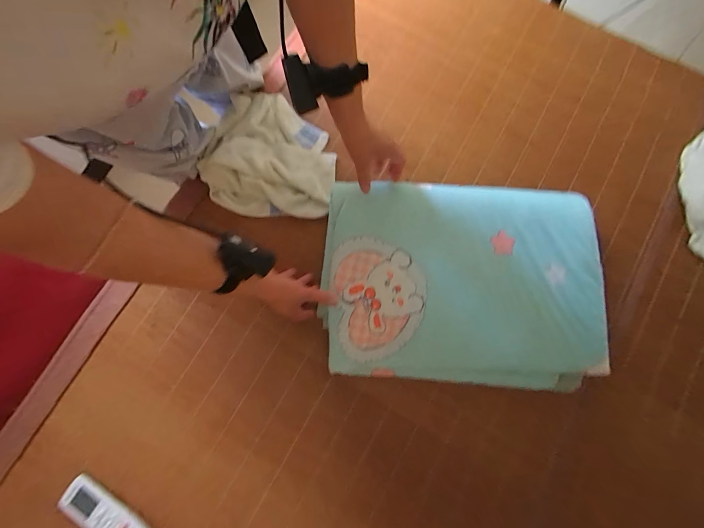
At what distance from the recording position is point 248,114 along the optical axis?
0.647 m

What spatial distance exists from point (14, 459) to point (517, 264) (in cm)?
94.6

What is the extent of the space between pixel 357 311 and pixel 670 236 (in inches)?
27.65

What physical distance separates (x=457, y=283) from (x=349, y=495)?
1.352 ft

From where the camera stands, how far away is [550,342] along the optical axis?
535 mm

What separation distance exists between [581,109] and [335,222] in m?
0.600

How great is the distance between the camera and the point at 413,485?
541 mm

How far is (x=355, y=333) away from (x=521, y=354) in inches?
11.18

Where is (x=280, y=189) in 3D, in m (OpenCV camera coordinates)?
(-0.141, -0.146, 0.620)

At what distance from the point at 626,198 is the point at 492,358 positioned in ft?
1.602

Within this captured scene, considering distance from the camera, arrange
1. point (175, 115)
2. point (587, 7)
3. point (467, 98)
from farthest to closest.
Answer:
point (587, 7) > point (467, 98) > point (175, 115)

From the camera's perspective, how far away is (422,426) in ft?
1.926

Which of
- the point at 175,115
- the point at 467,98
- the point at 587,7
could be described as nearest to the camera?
the point at 175,115

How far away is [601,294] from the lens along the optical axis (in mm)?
542

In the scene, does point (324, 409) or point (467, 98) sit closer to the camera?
point (324, 409)

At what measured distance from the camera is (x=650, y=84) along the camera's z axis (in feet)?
2.341

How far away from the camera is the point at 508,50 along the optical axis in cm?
71.3

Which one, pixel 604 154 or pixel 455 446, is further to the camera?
pixel 604 154

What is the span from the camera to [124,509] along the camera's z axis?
530mm

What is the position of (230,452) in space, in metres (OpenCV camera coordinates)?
(-0.213, 0.330, 0.549)

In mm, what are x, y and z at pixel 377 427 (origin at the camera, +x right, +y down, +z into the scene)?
(47, 299, 574)

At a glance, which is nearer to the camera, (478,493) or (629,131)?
(478,493)

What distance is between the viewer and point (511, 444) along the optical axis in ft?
1.989
